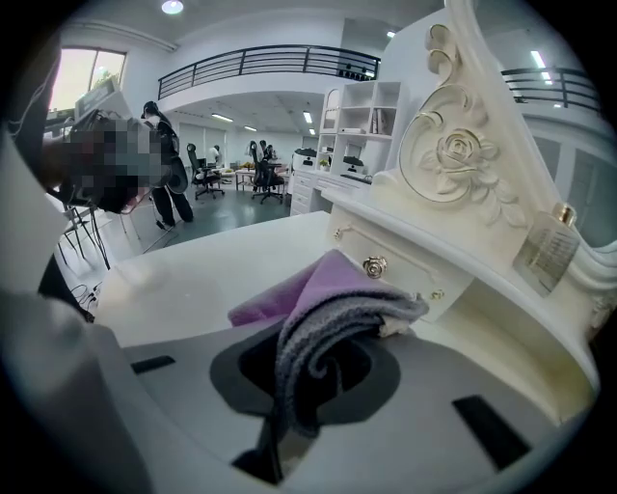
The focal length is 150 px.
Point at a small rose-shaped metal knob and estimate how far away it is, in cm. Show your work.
Location: (376, 264)
Endpoints: (362, 267), (387, 267)
Size in pixels = 387 - 362 = 25 px
Real size ≈ 2.4 cm
Distance = focal length * real size / size in pixels = 150 * 2.4 / 25 = 14.4 cm
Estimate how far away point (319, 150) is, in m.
1.774
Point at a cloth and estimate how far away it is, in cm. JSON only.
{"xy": [324, 301], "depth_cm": 7.1}
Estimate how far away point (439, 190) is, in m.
0.160
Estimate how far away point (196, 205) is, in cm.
221.9
